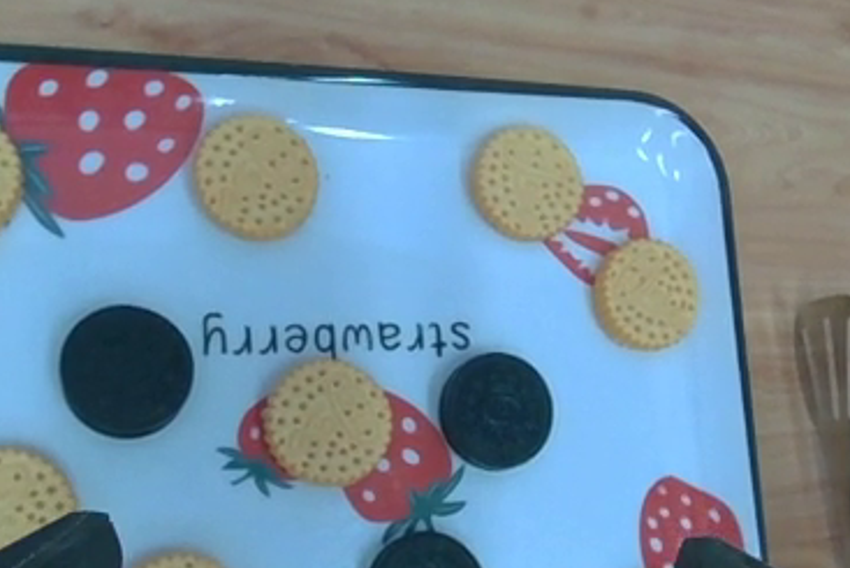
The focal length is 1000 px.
Does the black cookie at (123, 355) measure under 0.025 m across? Write 1 for yes and 0 for no. 0
Which horizontal direction should the black cookie at (123, 355) be moved so that it is in the centre of the image, not off to one side? right
